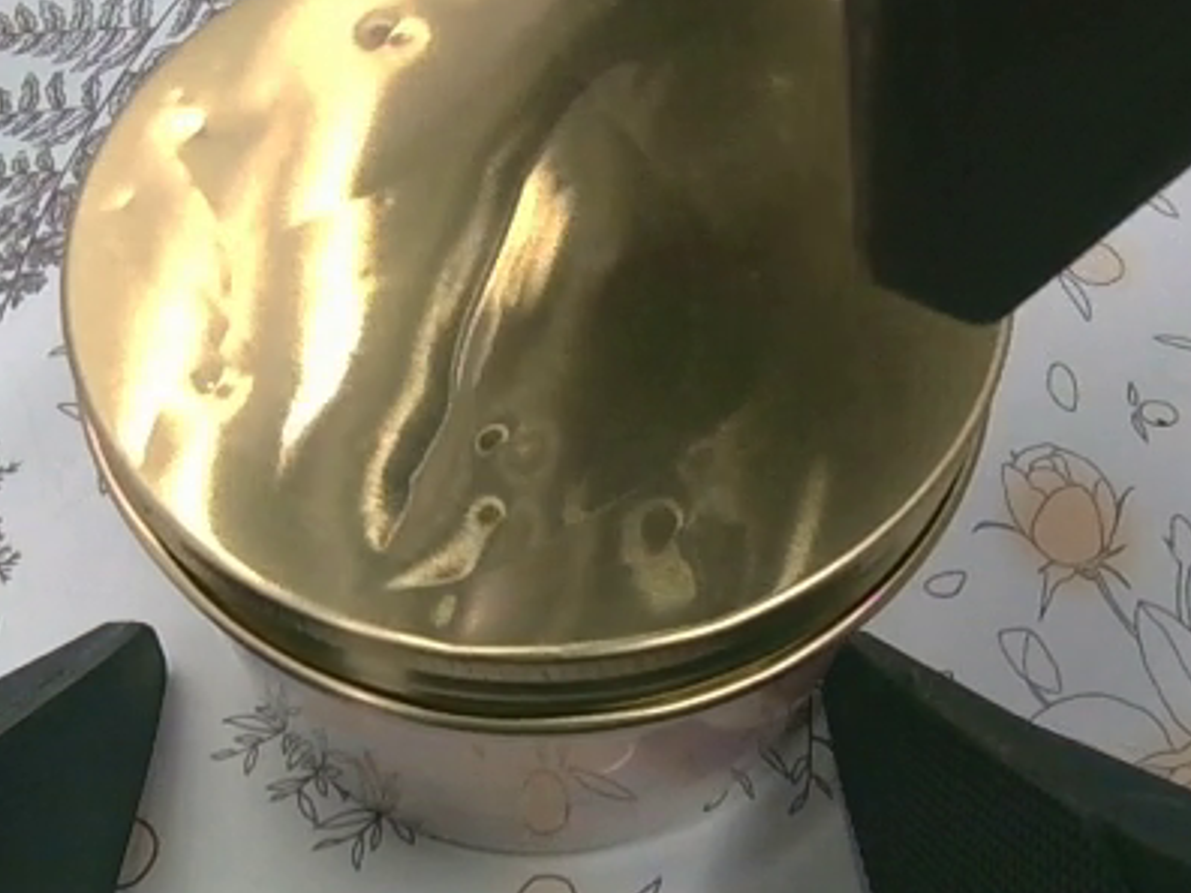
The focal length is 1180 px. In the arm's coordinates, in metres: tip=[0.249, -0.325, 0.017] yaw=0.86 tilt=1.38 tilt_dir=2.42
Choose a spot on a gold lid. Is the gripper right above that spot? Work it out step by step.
Gold lid: at (497, 371)
Going straight down, the gripper lands at: (486, 652)
Offset right in the picture ≈ 0.001 m
Offset up in the picture ≈ -0.002 m
Picture right, in the arm's axes = (cos(yaw), sin(yaw)) = (cos(0.86), sin(0.86)) = (0.652, 0.758)
Picture up, in the arm's axes = (-sin(yaw), cos(yaw)) = (-0.758, 0.652)
Move = offset right × picture right + offset up × picture up = 0.001 × (0.652, 0.758) + (-0.002) × (-0.758, 0.652) = (0.002, -0.001) m
Target = tip + move = (0.249, -0.325) + (0.002, -0.001) = (0.251, -0.326) m
Length of the move = √(0.002² + (-0.001)²) = 0.002 m
Lined up (within 0.02 m)? 0.002 < 0.02, so yes
